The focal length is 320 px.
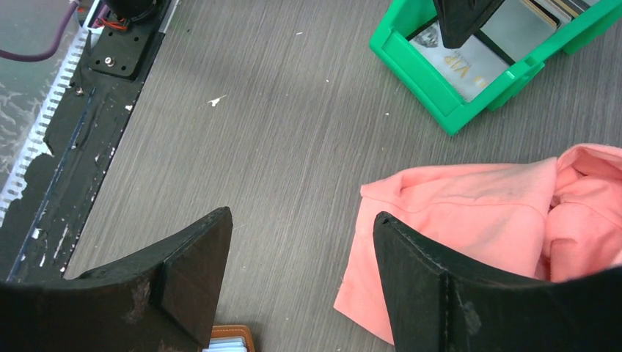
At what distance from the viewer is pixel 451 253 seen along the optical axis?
0.094 meters

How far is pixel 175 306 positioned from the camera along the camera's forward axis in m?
0.089

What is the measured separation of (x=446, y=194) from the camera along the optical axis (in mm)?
259

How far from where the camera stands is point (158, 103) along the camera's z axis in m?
0.370

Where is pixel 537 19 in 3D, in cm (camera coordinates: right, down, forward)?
(20.4, -14.3, 27.8)

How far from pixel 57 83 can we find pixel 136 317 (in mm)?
462

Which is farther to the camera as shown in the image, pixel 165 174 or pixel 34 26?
pixel 34 26

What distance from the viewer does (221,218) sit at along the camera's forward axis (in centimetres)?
13.6

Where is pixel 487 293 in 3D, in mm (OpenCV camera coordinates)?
(33, 21, 57)

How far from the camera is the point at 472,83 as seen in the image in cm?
29.0

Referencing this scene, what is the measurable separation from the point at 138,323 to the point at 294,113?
0.938ft

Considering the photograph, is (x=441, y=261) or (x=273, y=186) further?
(x=273, y=186)

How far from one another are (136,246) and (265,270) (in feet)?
0.481

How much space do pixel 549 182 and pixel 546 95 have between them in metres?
0.116

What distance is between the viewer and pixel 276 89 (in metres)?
0.346

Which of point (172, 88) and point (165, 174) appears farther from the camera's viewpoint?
point (172, 88)

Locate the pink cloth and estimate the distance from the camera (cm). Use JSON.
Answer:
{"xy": [455, 206], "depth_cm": 24.8}

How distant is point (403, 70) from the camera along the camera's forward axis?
289mm
